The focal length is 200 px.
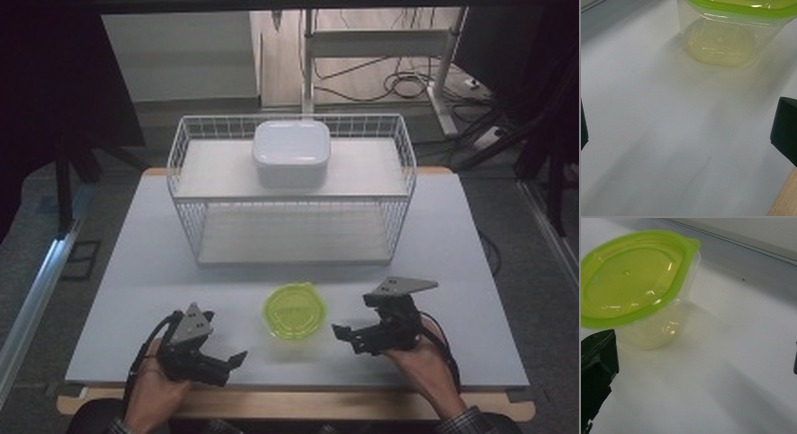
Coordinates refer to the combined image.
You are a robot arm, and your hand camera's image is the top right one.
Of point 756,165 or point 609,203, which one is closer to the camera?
point 609,203

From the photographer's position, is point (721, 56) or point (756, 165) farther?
point (721, 56)

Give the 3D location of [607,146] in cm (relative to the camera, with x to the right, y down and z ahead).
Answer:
(-5.6, 2.6, 12.9)

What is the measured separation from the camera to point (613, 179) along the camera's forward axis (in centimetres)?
11.8

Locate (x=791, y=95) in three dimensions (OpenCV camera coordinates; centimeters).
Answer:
(8.5, -1.1, 17.3)

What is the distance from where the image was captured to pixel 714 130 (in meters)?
0.147

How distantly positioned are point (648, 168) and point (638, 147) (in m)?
0.016

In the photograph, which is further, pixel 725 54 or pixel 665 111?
pixel 725 54

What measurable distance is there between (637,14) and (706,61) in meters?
0.096

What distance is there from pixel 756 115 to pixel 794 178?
0.167 ft

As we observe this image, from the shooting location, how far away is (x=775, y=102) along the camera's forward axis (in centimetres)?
16.7

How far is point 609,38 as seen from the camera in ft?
0.602

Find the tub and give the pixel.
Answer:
(730, 27)

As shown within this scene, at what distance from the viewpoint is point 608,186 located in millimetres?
116

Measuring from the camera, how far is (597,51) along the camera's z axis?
0.566ft

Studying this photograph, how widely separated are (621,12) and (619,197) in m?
0.187

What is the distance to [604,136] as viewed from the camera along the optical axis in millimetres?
132

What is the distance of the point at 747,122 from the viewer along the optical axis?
0.154m
